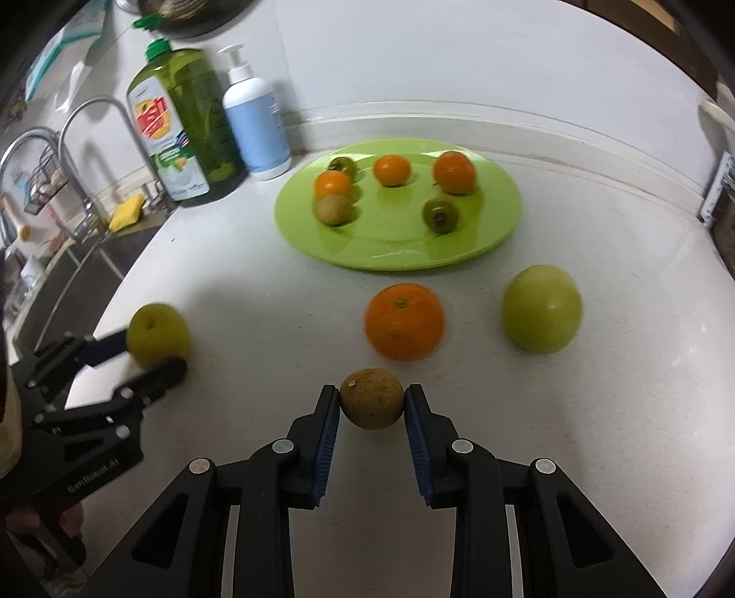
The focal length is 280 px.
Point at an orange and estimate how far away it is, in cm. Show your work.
Pixel: (404, 318)
Edge pixels: (364, 322), (443, 322)
Size in pixels = 443 − 364 = 79 px
Physical size ≈ 3.9 cm
Depth = focal length × physical size / size in pixels = 280 × 3.9 / 79 = 13.8 cm
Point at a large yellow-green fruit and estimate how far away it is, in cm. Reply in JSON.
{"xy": [156, 335], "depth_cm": 13.3}
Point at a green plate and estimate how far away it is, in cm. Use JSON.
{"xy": [389, 235], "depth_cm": 21.0}
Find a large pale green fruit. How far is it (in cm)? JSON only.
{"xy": [542, 301], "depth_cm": 12.3}
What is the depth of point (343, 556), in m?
0.099
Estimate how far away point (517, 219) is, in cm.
18.7
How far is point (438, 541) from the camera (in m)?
0.099
